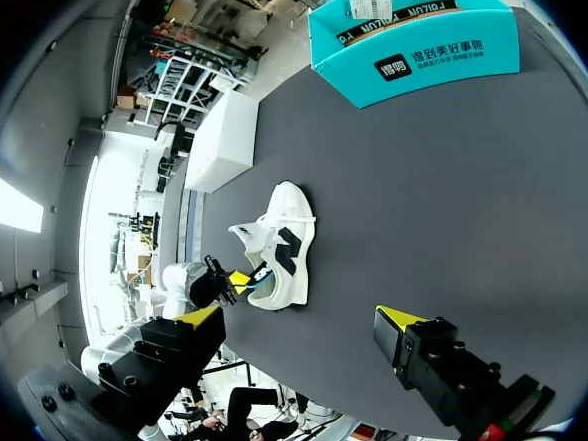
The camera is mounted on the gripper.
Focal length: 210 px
Give the depth of the shoe near column 290, row 257 relative to the camera.

approximately 43.6 centimeters

What distance separates pixel column 476, row 279 from the camera?

approximately 21.3 centimeters

Pick the nearer of pixel column 311, row 134 and pixel column 158, row 335.

pixel column 158, row 335

distance pixel column 158, row 335 and the shoe near column 290, row 257

approximately 38.3 centimeters

How far back from the lens is pixel column 240, row 119?

approximately 67.6 centimeters

Tell me which of pixel column 412, row 182 and pixel column 358, row 118 sits nearer to the lens.

pixel column 412, row 182

